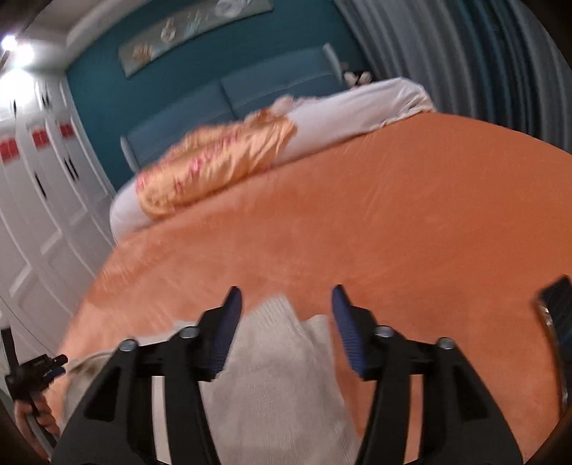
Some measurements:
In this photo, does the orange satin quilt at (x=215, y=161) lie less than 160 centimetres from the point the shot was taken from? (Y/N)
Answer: Y
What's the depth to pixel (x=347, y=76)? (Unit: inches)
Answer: approx. 59.1 inches
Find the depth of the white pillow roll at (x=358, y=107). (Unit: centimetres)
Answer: approx. 74.0 centimetres
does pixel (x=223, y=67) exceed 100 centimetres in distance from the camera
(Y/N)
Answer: Y
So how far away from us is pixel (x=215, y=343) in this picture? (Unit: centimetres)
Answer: approx. 7.5 centimetres
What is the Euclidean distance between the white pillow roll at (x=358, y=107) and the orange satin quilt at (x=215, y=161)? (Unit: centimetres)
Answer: approx. 60.1 centimetres
